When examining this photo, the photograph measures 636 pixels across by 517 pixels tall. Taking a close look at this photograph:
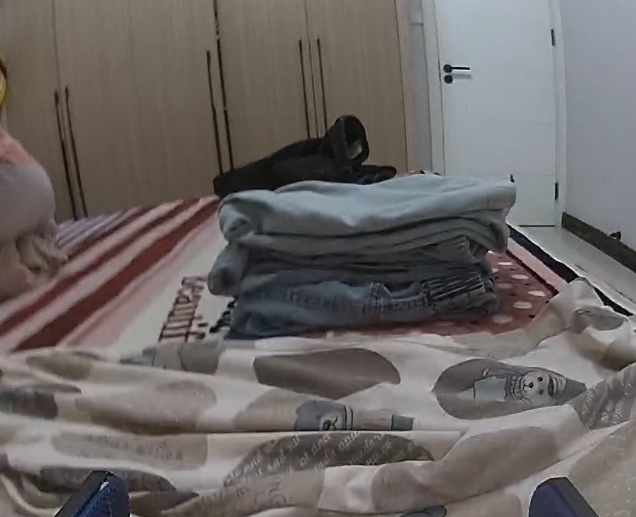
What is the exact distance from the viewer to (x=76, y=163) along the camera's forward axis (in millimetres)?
2244

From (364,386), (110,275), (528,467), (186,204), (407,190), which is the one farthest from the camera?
(186,204)

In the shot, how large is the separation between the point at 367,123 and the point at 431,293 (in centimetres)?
188.3

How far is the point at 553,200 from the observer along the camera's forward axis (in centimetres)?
281.8

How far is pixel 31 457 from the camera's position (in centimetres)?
25.1

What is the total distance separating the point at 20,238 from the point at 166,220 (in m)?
0.43

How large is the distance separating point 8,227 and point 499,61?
8.870 ft

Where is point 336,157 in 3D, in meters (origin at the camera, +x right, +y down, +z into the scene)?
(0.042, -0.239, 1.114)

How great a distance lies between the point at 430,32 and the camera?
255.1cm

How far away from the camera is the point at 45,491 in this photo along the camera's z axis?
0.24 m

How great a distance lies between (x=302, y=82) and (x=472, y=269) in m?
1.91

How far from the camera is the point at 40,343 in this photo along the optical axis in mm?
523

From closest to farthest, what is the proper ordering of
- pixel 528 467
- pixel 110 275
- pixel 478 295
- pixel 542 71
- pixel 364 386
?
pixel 528 467 < pixel 364 386 < pixel 478 295 < pixel 110 275 < pixel 542 71

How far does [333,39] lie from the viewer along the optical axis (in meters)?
2.07

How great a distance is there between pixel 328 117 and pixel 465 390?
201.9cm

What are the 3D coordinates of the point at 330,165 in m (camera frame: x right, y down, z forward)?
(0.030, -0.225, 1.139)

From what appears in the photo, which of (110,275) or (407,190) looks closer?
(407,190)

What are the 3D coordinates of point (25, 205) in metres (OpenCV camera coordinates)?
(-0.540, -0.120, 0.772)

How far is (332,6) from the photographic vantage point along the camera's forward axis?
2028 millimetres

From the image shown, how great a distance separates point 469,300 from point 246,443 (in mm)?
259

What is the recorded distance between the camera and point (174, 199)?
2291mm

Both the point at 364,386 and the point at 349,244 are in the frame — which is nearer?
the point at 364,386

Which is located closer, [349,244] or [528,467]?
[528,467]
